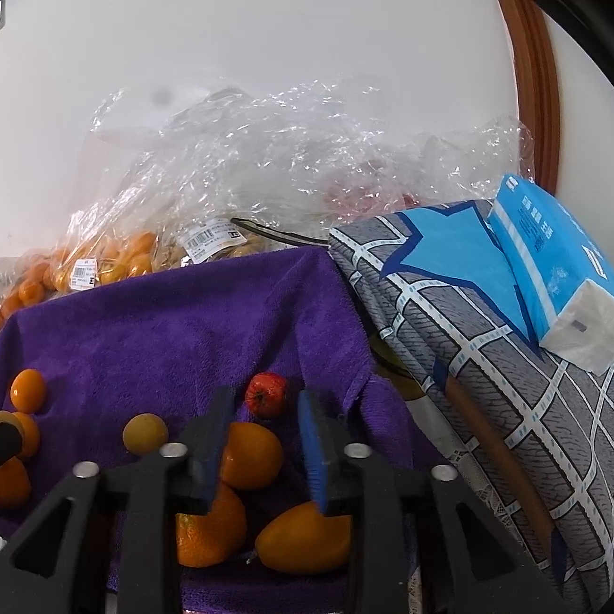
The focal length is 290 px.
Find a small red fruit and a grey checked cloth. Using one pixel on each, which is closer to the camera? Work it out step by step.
Small red fruit: at (267, 396), depth: about 13.5 cm
Grey checked cloth: at (472, 354), depth: about 9.9 cm
Compare the depths: 9.9 < 13.5
Closer: grey checked cloth
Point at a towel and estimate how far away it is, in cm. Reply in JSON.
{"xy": [165, 330], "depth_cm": 21.3}
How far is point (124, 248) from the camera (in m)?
0.277
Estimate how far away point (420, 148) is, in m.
0.275
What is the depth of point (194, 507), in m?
0.063
